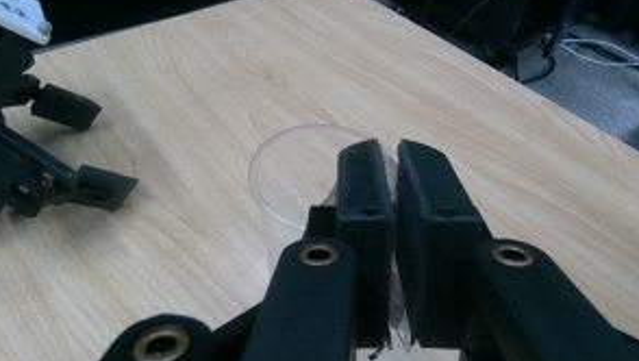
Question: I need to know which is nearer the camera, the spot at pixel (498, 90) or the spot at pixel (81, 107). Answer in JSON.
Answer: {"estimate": "spot at pixel (81, 107)"}

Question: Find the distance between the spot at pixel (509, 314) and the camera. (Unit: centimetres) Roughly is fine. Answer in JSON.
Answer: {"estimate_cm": 6}

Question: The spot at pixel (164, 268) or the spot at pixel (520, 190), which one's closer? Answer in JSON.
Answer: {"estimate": "spot at pixel (164, 268)"}

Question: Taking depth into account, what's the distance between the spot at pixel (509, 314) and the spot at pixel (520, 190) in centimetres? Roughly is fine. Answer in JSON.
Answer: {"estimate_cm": 32}

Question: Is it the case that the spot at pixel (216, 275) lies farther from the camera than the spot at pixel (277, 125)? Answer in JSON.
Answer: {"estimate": false}

